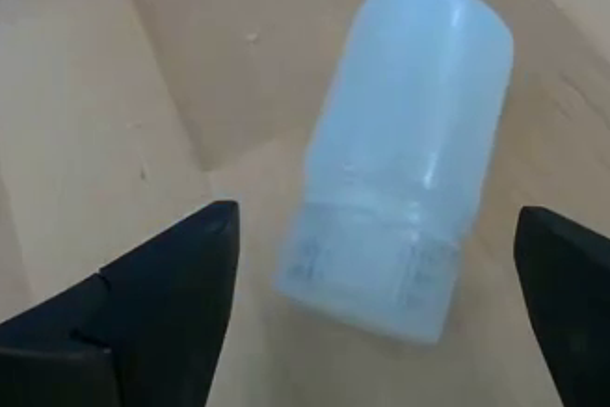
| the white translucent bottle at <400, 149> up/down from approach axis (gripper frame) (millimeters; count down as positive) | -15 |
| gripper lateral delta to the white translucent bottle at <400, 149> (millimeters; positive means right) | 3 |
